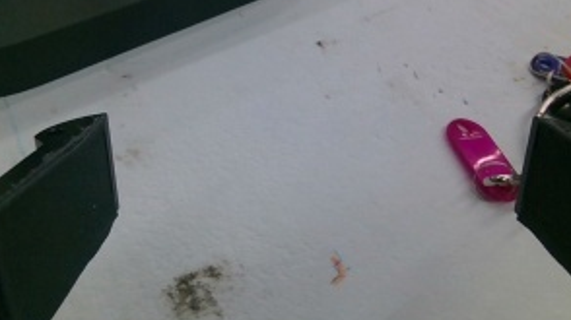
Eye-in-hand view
The overall length of the little pink tag works out to 47 millimeters.
The range from the camera to the little pink tag is 196 millimeters.
